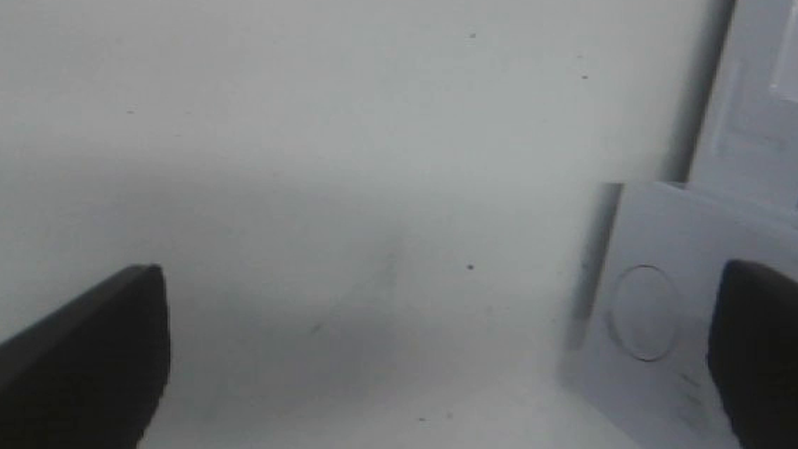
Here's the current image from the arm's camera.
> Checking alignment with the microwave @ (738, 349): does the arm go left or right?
right
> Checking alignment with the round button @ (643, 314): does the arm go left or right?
right
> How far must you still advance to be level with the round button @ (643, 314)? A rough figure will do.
13 cm
